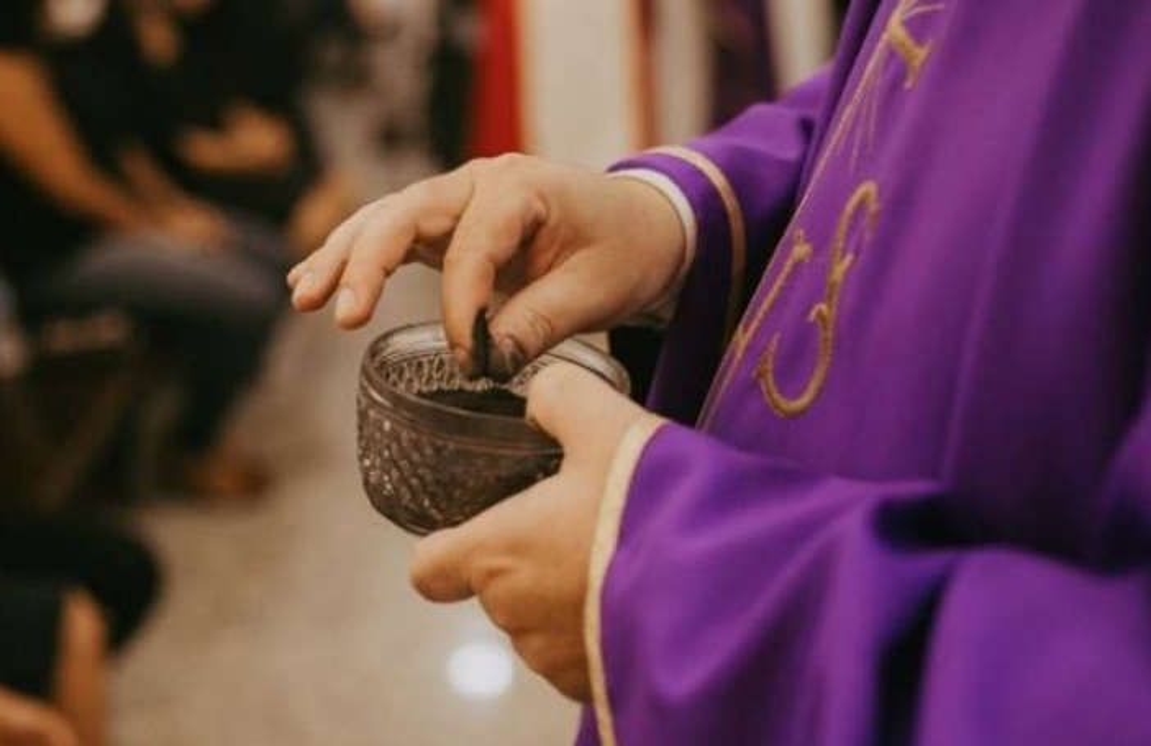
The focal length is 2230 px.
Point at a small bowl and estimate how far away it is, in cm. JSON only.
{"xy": [446, 438], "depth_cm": 90.4}
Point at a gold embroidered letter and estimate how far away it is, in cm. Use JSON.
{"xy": [822, 309], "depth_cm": 91.2}
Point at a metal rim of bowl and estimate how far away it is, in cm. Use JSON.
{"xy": [463, 417], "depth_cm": 89.8}
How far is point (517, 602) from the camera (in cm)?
84.8
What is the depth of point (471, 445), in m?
0.90
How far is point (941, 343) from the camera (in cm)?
85.3
